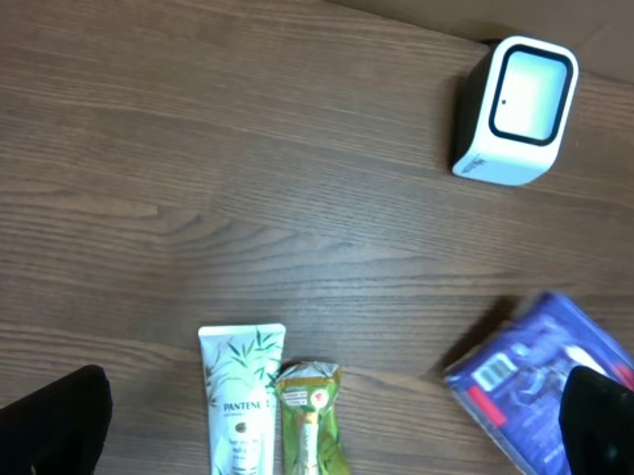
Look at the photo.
Drawing a vertical line through the Pantene tube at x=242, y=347, how many of the white scanner and the Pantene tube lie strictly to its left in the picture: one or none? Answer in JSON.
=> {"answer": "none"}
Which side edge of the image does the white scanner fail to be nearer to than the Pantene tube, right or left? Answer in JSON.
=> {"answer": "left"}
